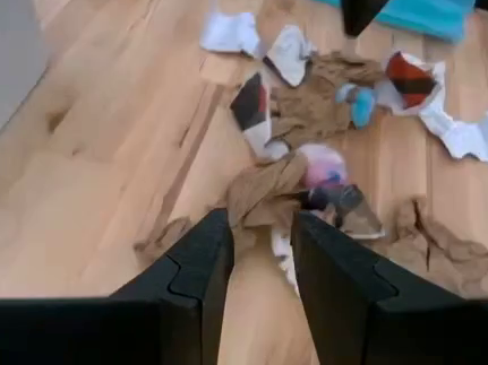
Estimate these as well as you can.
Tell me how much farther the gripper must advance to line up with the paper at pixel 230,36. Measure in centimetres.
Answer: 37.0 centimetres
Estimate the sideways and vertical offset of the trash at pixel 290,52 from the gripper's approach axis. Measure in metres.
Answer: right: 0.060 metres; up: 0.034 metres
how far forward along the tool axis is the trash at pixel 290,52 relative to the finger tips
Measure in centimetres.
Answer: 35.5 centimetres
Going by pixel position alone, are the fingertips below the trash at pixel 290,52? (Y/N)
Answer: Y
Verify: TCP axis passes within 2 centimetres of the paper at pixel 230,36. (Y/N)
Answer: N
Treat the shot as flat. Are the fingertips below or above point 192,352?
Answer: above
